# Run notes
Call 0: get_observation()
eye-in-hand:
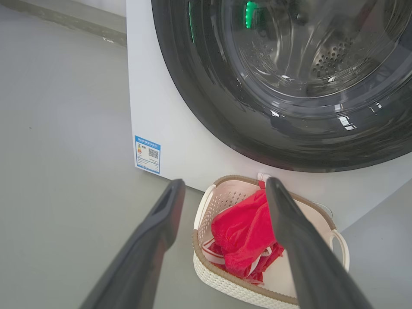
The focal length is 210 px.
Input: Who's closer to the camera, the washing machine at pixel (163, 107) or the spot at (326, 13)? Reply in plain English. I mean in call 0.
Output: Looks like the spot at (326, 13).
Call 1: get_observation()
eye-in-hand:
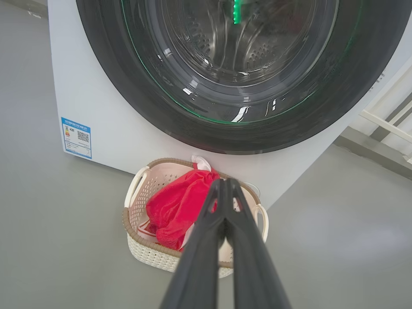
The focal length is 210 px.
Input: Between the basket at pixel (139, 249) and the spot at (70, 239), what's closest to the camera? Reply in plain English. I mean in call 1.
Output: The basket at pixel (139, 249) is the nearer one.
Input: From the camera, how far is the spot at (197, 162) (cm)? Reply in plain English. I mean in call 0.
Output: It's 52.3 cm away.
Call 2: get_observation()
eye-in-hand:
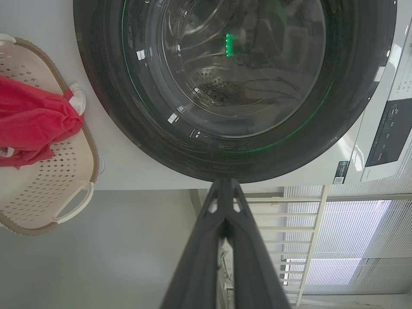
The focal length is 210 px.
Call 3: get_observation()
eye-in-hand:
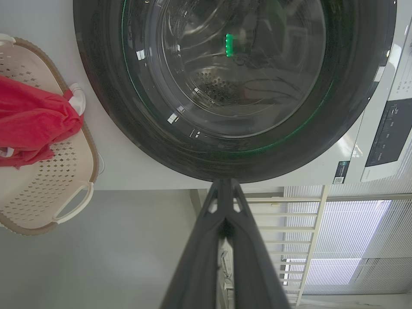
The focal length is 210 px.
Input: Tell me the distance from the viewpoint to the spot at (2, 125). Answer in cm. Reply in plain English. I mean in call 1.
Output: The spot at (2, 125) sits about 59.8 cm away.
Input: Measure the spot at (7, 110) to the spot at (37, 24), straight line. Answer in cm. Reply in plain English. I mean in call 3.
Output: Looks like 17.2 cm.
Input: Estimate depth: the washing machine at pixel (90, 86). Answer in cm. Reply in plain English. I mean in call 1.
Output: I'd say 43.9 cm.
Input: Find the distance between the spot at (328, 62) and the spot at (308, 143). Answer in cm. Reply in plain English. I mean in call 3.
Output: Looks like 14.3 cm.
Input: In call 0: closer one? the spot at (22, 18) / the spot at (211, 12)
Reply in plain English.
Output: The spot at (211, 12) is in front.
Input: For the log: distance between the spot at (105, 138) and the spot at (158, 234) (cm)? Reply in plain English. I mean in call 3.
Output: Best guess: 77.2 cm.
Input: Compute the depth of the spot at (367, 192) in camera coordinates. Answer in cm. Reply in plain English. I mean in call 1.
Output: 100.2 cm from the camera.
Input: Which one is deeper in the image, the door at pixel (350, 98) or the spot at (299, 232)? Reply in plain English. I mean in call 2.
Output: Looks like the spot at (299, 232).
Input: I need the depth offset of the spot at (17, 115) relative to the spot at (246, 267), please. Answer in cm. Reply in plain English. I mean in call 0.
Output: That's about 31.0 cm.
